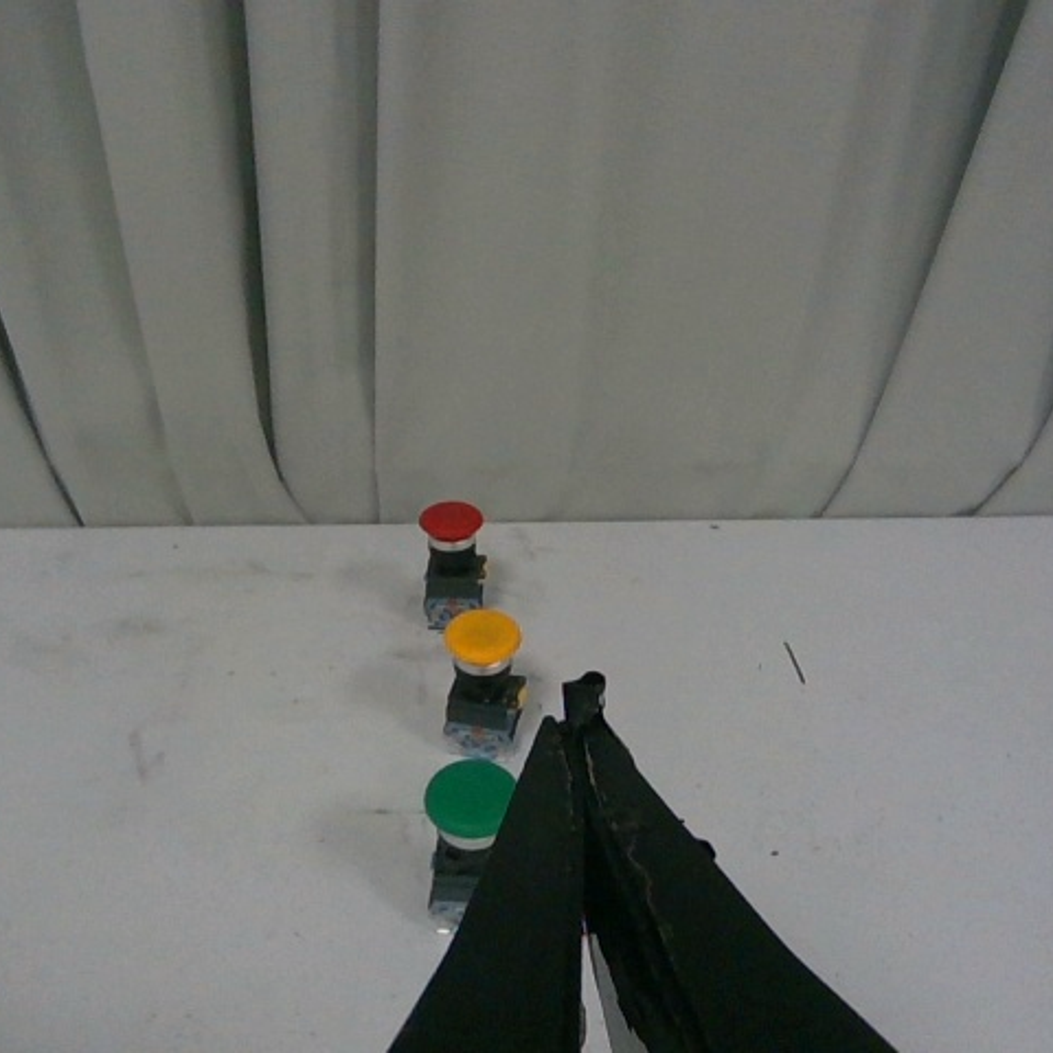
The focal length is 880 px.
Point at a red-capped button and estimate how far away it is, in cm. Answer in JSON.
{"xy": [450, 521], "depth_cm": 52.2}
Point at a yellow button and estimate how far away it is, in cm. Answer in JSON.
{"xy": [479, 637], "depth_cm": 42.4}
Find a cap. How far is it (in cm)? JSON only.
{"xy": [470, 790], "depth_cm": 33.9}
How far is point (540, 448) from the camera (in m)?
0.609
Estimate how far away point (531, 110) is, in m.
0.465
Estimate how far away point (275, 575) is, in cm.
60.5
